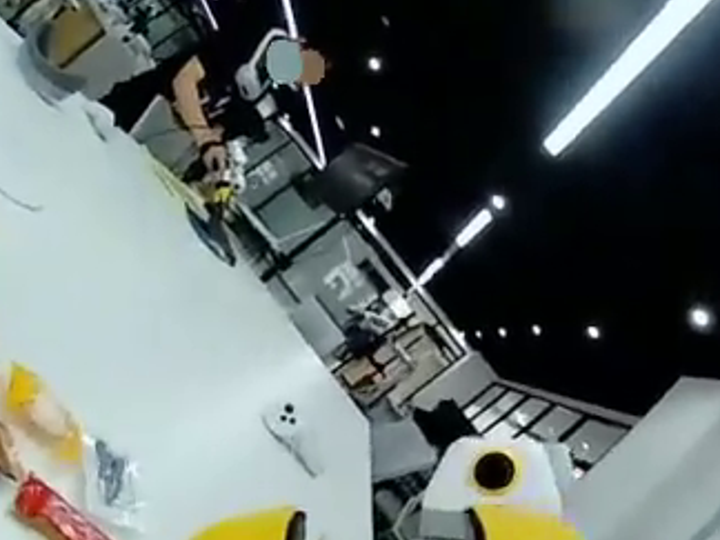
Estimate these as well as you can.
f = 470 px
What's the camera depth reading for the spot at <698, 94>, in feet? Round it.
6
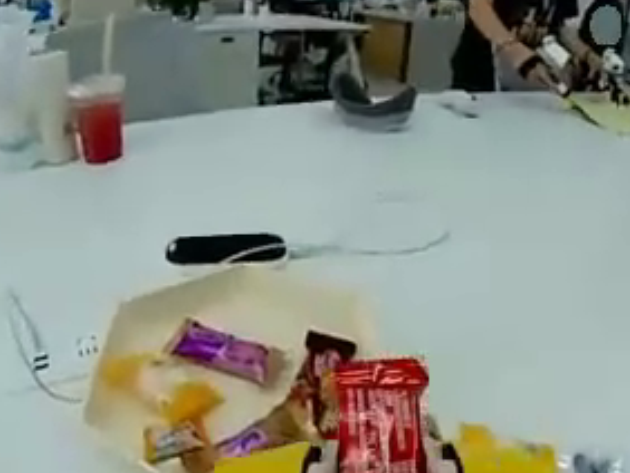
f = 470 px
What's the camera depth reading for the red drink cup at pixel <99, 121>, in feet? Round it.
2
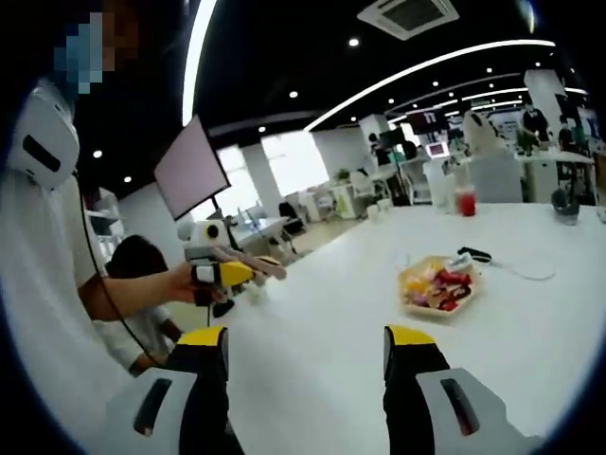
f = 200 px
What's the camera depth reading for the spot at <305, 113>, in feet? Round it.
14
